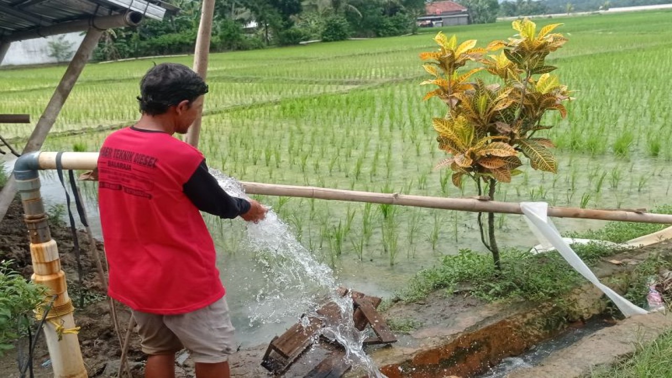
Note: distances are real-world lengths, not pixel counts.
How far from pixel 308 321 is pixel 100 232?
2.52 m

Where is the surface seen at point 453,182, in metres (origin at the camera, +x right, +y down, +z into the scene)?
(0.56, -0.03, 2.76)

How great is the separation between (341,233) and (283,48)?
2364 centimetres

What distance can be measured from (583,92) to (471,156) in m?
6.22

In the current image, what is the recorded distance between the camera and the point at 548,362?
7.18 ft

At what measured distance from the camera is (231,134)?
270 inches

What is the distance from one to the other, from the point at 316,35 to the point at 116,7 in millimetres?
28172

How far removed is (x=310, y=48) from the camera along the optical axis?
79.0 feet

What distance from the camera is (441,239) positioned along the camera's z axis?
12.3 feet

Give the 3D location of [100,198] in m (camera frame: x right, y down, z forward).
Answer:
(-0.69, 0.03, 1.70)

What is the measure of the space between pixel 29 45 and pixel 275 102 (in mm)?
18417

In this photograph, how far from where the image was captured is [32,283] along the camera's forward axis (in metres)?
1.86

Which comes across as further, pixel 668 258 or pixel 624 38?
pixel 624 38

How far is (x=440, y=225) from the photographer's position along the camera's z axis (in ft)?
12.8

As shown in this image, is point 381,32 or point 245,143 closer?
point 245,143

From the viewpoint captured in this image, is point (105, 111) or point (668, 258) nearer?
point (668, 258)

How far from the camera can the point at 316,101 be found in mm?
8695

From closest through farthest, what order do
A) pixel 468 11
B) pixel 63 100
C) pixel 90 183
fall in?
pixel 63 100
pixel 90 183
pixel 468 11

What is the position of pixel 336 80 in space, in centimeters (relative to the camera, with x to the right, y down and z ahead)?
(1, -223, 1191)

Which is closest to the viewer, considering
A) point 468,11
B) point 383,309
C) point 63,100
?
point 383,309

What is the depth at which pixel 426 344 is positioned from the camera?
2.37 meters

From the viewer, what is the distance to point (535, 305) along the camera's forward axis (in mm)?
2633

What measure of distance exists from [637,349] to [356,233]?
2023mm
